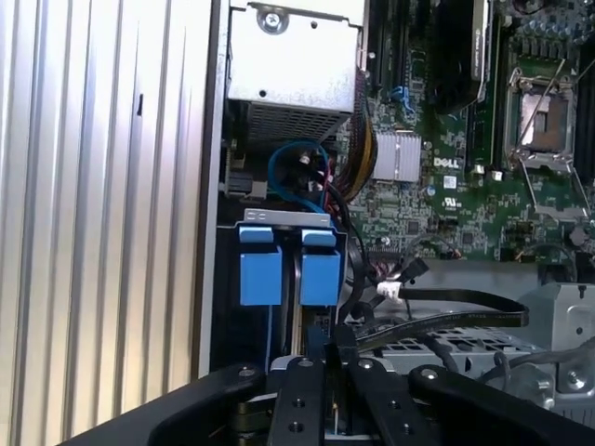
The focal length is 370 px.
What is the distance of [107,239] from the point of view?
0.32m

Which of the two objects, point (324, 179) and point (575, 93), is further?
point (575, 93)

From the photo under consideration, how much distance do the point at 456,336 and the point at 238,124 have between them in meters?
0.25

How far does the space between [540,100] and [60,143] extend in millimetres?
447

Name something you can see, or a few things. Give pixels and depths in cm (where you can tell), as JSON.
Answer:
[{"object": "grey power-supply box", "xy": [293, 66], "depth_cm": 17.5}, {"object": "green motherboard", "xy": [465, 185], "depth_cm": 35.2}, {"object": "flat black disk wire", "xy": [465, 297]}]

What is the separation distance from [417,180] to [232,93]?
0.709 ft

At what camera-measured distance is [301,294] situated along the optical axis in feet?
0.62

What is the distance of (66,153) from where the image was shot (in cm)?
30.9

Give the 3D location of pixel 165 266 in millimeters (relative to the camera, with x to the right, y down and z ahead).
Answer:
(-118, 35, 326)

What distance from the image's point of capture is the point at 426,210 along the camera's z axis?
1.133ft

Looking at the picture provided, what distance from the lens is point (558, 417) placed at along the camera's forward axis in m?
0.08

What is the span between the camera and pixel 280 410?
3.48 inches

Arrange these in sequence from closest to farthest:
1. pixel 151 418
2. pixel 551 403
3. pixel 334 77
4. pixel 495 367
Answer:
pixel 151 418, pixel 334 77, pixel 551 403, pixel 495 367

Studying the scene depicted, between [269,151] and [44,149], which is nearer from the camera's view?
[269,151]

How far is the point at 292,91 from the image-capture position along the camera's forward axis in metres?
0.17

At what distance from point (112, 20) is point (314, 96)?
24.6 centimetres

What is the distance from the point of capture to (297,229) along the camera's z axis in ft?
0.62

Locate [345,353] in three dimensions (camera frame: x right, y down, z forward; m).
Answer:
(0.017, 0.045, 0.130)
